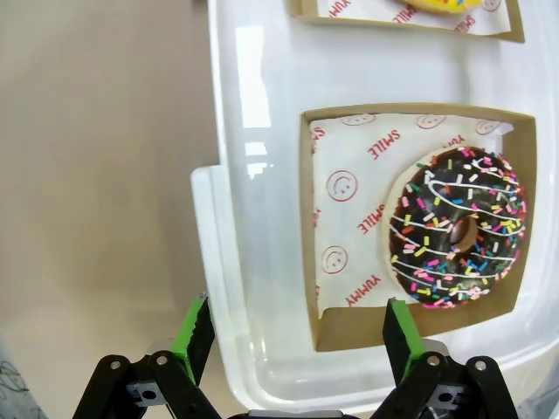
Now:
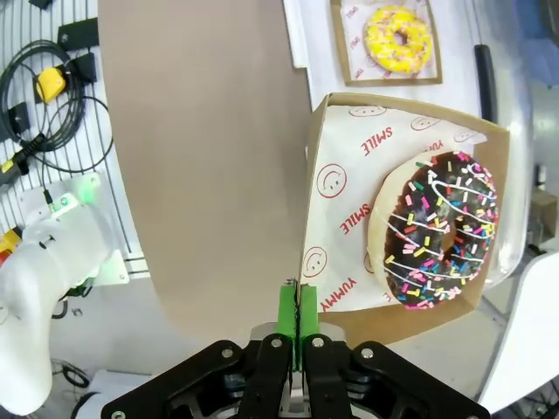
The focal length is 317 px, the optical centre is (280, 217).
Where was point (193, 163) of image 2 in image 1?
[25, 194]
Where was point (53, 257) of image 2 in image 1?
out of view
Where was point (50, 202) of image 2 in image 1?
out of view
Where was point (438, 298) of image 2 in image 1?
moved
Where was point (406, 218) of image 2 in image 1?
moved
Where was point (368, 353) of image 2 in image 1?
on the gripper
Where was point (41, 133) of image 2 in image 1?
out of view
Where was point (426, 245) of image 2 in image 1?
moved
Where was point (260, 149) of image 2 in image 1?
[120, 173]
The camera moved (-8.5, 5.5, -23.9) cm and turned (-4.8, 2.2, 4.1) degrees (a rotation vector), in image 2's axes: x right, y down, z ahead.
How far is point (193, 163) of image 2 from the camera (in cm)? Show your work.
Same point in image 1: (25, 194)
Lens distortion: too large to triangulate
Depth ≈ 41.5 cm
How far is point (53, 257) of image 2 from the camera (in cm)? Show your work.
Same point in image 1: out of view, so can't triangulate
Depth ≈ 41.0 cm
